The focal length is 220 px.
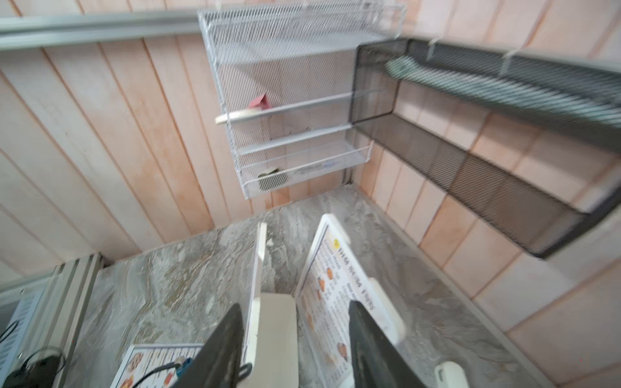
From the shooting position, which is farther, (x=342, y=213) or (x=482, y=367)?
(x=342, y=213)

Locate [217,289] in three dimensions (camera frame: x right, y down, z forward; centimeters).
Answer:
(-17.4, 19.8, 47.1)

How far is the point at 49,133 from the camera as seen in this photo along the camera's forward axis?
0.391 metres

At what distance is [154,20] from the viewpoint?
0.343 m

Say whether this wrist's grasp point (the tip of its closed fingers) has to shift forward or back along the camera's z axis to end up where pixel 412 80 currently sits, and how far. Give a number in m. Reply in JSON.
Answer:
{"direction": "forward", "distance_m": 0.208}

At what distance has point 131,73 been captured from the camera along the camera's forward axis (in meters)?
0.387

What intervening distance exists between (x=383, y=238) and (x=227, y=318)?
1.722ft

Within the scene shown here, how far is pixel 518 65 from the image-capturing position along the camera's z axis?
248 mm

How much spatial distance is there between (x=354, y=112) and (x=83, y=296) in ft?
2.233

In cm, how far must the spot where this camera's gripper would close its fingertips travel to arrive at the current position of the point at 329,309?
26.1

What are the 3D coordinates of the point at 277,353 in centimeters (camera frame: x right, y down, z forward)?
(-3.5, 26.5, 38.1)

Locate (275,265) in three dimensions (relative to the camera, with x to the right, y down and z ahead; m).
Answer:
(-0.053, 0.162, 0.504)

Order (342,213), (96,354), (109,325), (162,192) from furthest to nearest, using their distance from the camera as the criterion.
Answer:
(342,213) → (162,192) → (109,325) → (96,354)

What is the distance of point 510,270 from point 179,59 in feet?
2.273

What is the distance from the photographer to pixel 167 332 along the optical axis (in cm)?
41.2

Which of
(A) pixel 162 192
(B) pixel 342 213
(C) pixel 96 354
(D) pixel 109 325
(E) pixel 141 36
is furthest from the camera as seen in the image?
(B) pixel 342 213

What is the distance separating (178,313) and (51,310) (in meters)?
0.272

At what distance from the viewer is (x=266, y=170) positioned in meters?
0.497

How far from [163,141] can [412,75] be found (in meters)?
0.482

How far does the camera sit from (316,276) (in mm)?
363

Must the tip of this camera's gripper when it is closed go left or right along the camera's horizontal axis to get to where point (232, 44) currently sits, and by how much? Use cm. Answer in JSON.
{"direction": "left", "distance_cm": 10.9}

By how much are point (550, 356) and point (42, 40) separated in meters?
0.905

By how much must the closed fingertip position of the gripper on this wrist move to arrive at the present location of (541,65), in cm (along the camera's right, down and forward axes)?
(26.6, -17.9, 14.2)

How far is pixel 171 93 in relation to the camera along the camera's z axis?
0.426 metres

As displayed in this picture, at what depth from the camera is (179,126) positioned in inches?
18.21

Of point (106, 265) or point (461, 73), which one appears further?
point (106, 265)
